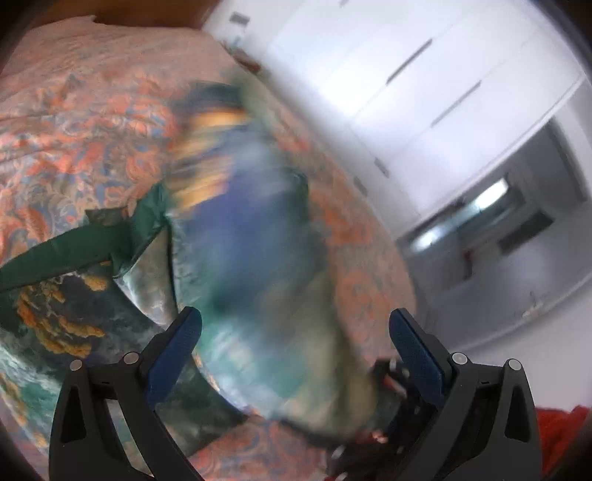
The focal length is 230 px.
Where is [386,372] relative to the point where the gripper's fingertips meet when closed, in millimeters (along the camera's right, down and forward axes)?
(77, 72, 21)

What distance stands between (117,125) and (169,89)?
0.907ft

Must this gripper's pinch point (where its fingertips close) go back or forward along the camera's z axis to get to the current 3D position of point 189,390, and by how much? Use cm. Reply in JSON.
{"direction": "forward", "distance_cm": 7.5}

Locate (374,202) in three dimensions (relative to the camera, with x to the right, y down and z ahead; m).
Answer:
(0.575, -0.282, 1.493)

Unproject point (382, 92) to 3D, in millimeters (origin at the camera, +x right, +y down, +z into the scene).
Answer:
(605, -1015, 1176)

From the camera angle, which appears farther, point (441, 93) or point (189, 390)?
point (441, 93)

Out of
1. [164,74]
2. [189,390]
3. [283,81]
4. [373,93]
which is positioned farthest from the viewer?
[283,81]

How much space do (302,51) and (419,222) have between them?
65.87 inches

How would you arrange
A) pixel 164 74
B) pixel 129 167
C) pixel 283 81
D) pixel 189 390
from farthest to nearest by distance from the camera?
pixel 283 81
pixel 164 74
pixel 129 167
pixel 189 390

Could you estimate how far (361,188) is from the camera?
5.015 feet

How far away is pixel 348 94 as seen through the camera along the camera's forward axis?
1.332m

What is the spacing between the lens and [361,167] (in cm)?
147.6

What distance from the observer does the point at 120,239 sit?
230mm

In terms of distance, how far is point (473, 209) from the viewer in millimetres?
2214

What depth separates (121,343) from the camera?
0.182m

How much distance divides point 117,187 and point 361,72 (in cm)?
164.3

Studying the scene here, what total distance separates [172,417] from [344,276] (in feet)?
1.409

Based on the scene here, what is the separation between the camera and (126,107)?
355 millimetres

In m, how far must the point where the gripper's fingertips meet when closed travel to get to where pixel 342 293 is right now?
0.354

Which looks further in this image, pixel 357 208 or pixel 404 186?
pixel 404 186

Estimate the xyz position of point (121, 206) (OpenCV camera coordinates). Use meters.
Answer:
(-0.266, -0.057, 0.272)

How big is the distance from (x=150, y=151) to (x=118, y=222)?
0.191 metres

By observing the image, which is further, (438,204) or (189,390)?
(438,204)

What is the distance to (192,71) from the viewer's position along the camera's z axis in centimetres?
61.8

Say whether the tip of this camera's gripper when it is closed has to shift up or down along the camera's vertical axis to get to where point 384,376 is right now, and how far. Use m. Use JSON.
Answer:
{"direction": "down", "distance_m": 0.075}

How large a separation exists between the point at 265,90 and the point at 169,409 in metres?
1.070

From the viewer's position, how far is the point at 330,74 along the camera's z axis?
135.2 centimetres
